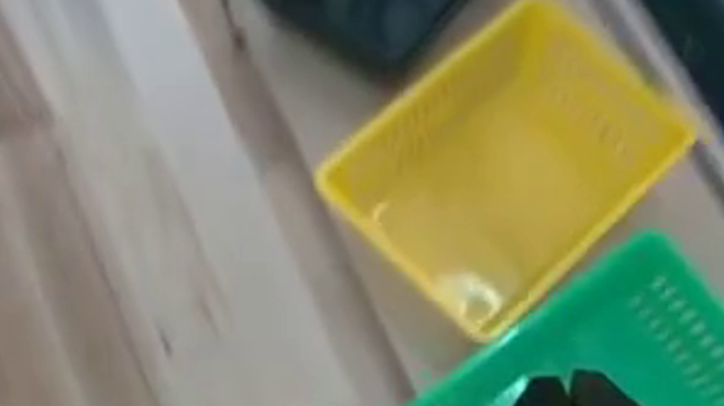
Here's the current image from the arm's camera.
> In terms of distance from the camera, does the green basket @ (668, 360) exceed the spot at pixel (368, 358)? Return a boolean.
false
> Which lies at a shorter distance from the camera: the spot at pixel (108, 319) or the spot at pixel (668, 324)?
the spot at pixel (668, 324)
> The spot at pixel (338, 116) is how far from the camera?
about 49.8 cm
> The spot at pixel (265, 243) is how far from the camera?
about 46.8 cm
